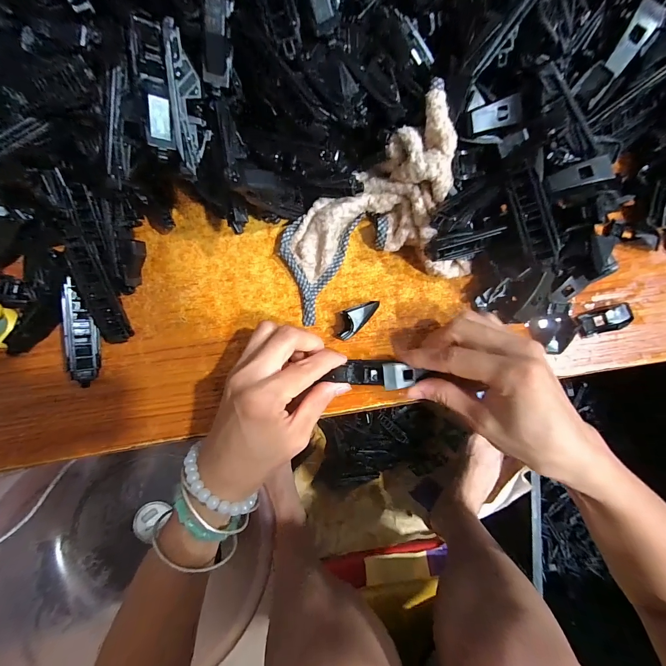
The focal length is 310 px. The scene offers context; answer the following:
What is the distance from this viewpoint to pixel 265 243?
25.3cm

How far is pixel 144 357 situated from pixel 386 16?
0.960 ft

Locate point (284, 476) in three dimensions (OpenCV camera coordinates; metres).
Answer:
(-0.077, 0.226, 0.488)

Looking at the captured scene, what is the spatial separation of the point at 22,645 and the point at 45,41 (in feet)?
2.128

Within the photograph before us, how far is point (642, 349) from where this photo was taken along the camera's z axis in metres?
0.251

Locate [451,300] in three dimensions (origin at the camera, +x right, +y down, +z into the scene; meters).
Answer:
(0.097, -0.027, 0.253)

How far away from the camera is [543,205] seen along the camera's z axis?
20.6 centimetres

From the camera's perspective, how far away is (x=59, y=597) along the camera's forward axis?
1.453 feet

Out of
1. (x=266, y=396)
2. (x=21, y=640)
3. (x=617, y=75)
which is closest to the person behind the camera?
(x=266, y=396)

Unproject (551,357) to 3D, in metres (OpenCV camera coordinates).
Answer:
(0.176, 0.020, 0.250)

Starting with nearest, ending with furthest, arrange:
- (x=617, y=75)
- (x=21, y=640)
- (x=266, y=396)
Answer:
1. (x=266, y=396)
2. (x=617, y=75)
3. (x=21, y=640)

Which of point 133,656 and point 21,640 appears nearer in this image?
point 133,656

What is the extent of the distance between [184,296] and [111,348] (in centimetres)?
6.8

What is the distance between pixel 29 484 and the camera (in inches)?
15.72

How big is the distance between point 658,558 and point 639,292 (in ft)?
0.639

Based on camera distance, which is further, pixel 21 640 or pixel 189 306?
pixel 21 640

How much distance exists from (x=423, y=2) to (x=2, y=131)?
28.5cm

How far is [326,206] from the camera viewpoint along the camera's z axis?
240 mm

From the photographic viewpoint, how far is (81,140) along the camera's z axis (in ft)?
0.648

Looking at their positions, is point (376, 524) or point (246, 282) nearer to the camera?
point (246, 282)

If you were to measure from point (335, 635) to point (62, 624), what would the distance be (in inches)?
19.12

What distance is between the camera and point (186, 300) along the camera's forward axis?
0.807 ft

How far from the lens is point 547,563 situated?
73.9 cm
